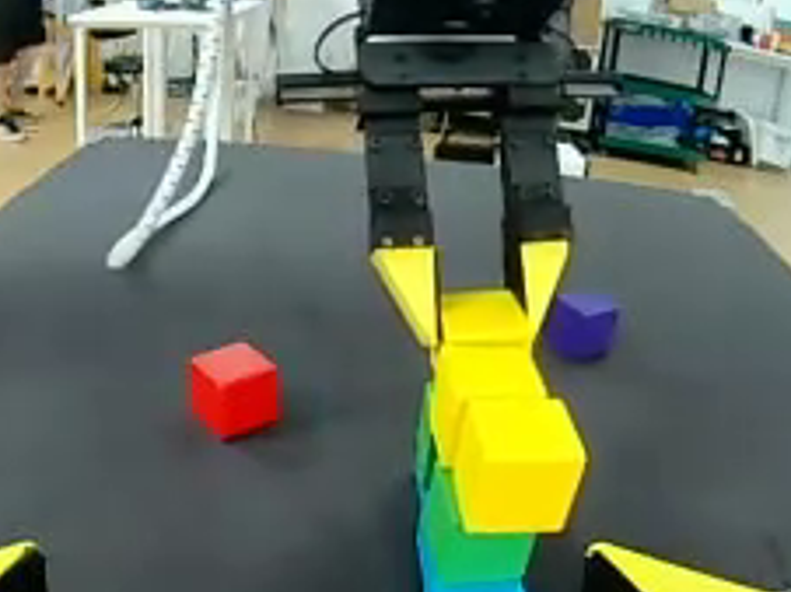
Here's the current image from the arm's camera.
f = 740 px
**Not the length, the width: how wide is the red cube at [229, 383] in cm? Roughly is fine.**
4 cm

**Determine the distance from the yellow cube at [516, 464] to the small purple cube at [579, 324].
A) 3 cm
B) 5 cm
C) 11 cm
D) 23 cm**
D

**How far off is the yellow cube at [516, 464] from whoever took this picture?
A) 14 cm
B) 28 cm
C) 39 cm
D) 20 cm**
D

